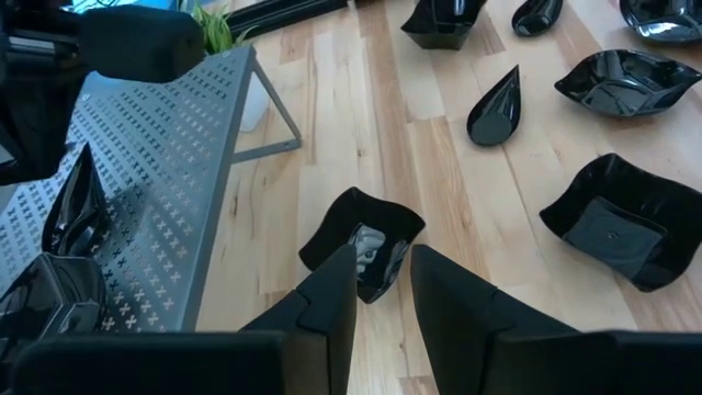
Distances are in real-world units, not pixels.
Next, the distance between the point at 398,323 and the point at 569,61.
=> about 33.1 cm
What's the straight distance from the wavy plate at 363,237 over to the point at 113,179?
=> about 21.7 cm
Find the depth of the point at 569,61.
=> about 38.0 cm
depth from camera for the wavy plate at 363,237
=> about 33.6 cm
How far into the scene is the point at 407,214, counting from the camera?
=> about 30.3 cm
From the point at 528,288, how far is the point at 282,137?
=> about 32.3 cm
Next: the point at 113,179 or the point at 162,237, which is closer to the camera?
=> the point at 162,237
